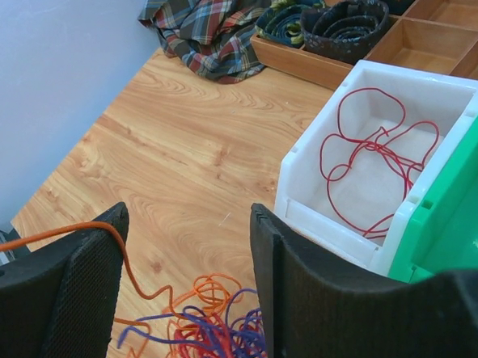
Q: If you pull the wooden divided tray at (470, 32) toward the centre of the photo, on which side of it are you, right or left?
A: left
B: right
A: A: left
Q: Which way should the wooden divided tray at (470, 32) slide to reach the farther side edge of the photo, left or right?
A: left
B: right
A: A: left
